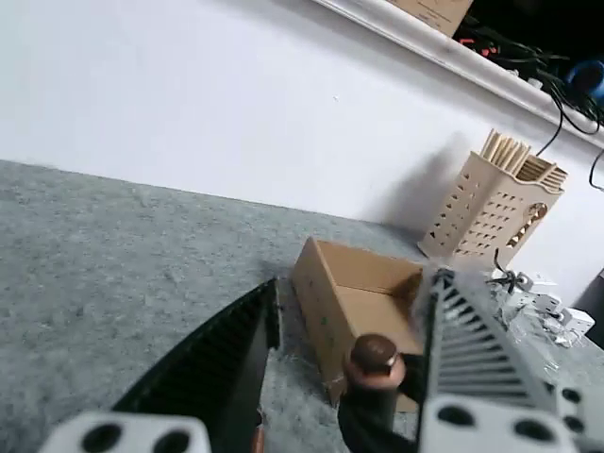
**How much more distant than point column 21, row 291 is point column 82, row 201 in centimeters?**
roughly 11.5 centimeters

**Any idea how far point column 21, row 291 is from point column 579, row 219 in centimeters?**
roughly 92.2 centimeters

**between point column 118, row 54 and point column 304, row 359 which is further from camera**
point column 118, row 54

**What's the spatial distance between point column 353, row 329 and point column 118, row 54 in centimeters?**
roughly 32.2 centimeters

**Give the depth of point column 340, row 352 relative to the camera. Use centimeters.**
roughly 30.4 centimeters

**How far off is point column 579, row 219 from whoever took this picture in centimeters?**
roughly 83.9 centimeters

